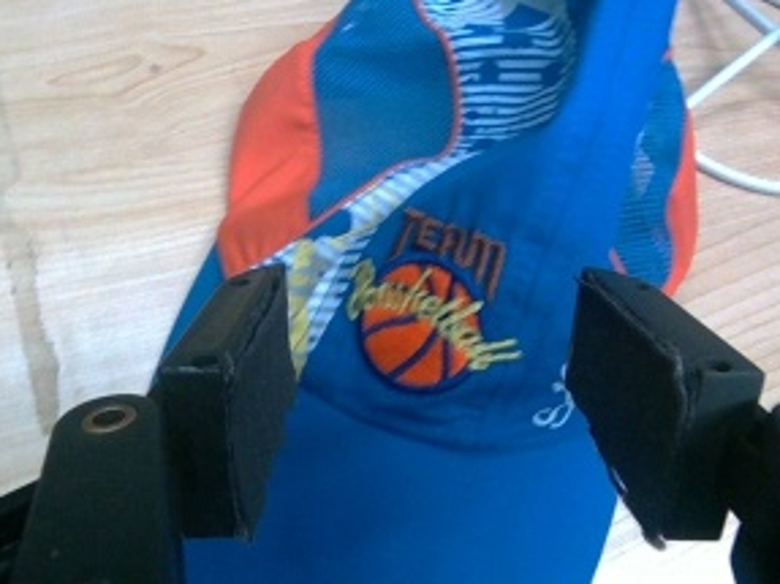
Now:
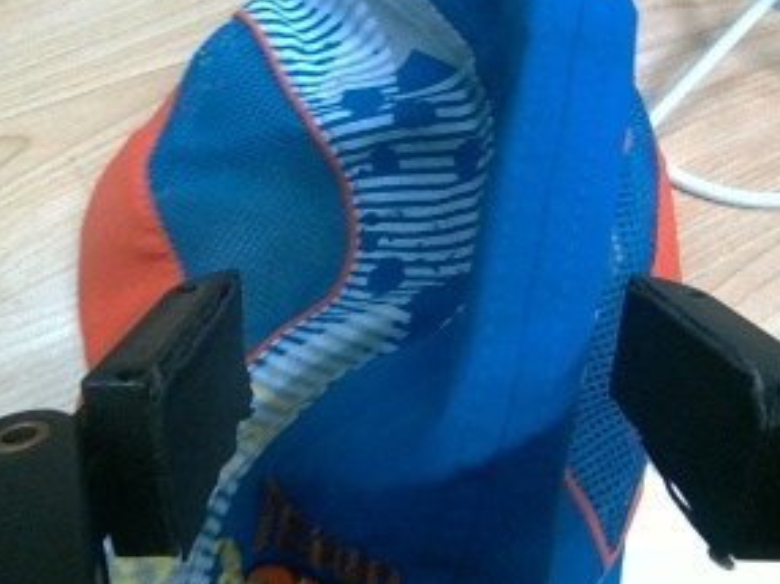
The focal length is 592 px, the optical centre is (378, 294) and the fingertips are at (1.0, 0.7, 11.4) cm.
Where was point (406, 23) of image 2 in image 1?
out of view
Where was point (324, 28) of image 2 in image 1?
out of view
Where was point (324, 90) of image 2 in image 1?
[451, 23]
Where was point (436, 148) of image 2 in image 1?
[529, 65]
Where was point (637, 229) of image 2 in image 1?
[663, 143]
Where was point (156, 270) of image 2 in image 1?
[300, 138]
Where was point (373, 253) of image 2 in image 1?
[471, 136]
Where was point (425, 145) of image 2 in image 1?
[521, 62]
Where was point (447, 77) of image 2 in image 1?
[542, 21]
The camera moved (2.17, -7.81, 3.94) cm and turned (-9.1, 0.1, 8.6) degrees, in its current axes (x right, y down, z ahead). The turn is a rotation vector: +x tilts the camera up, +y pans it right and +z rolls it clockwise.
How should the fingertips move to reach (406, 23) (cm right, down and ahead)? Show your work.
Same point in image 1: out of view, so can't triangulate
Depth ≈ 14.4 cm
Right of the camera = (x - centre x) × depth / focal length = (406 - 378) × 14.4 / 592 = 0.7 cm
Down from the camera = (y - centre y) × depth / focal length = (23 - 294) × 14.4 / 592 = -6.6 cm
From the fingertips = (right, down, depth) - fingertips = (0.7, -6.6, 14.4) - (1.0, 0.7, 11.4) = (-0.3, -7.3, 3.0) cm
Is that point where the fingertips would close? no
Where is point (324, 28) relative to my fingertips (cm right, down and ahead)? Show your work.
Same point in image 1: out of view, so can't triangulate
Depth ≈ 15.6 cm
Right of the camera = (x - centre x) × depth / focal length = (324 - 378) × 15.6 / 592 = -1.4 cm
Down from the camera = (y - centre y) × depth / focal length = (28 - 294) × 15.6 / 592 = -7.0 cm
From the fingertips = (right, down, depth) - fingertips = (-1.4, -7.0, 15.6) - (1.0, 0.7, 11.4) = (-2.4, -7.7, 4.2) cm
Is that point where the fingertips would close? no
